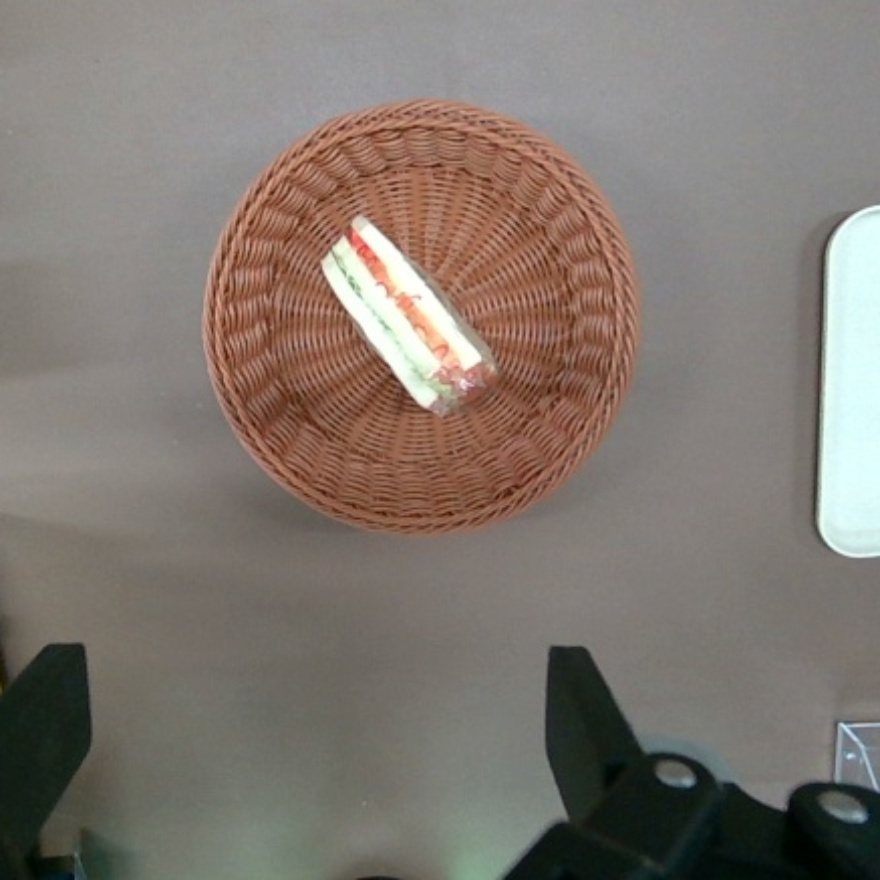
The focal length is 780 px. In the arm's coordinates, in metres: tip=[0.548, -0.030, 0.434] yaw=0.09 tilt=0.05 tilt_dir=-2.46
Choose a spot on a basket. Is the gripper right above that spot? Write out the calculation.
Basket: pixel (276, 397)
Going straight down, the gripper lands at: (388, 366)
Gap right in the picture ~ -0.082 m
Gap up in the picture ~ -0.022 m
Picture right, in the arm's axes = (cos(yaw), sin(yaw)) = (cos(0.09), sin(0.09)) = (0.996, 0.090)
Picture up, in the arm's axes = (-sin(yaw), cos(yaw)) = (-0.090, 0.996)
Move = gap right * picture right + gap up * picture up = -0.082 * (0.996, 0.090) + (-0.022) * (-0.090, 0.996) = (-0.080, -0.029) m
New position = tip + move = (0.548, -0.030) + (-0.080, -0.029) = (0.468, -0.059) m
Distance to move = sqrt((-0.080)**2 + (-0.029)**2) = 0.085 m
Lined up (within 0.02 m)? 0.085 >= 0.02, so no
